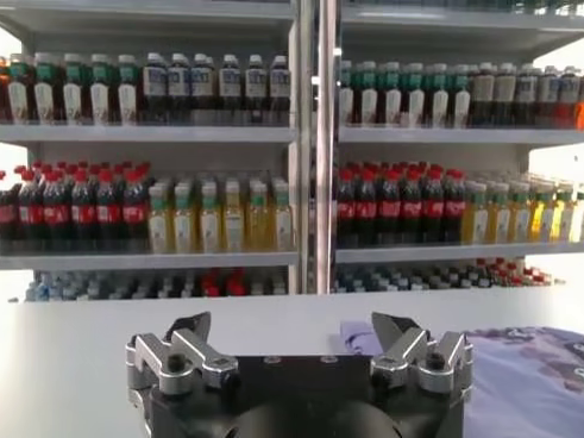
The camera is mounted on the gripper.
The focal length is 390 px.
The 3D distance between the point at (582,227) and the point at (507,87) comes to 0.52 metres.
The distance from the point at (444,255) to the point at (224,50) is 1.01 metres.
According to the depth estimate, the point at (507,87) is 1.24 metres from the camera.
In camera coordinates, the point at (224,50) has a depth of 1.37 metres.
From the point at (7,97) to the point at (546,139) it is 1.58 metres.
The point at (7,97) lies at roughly 1.03 metres from the camera.
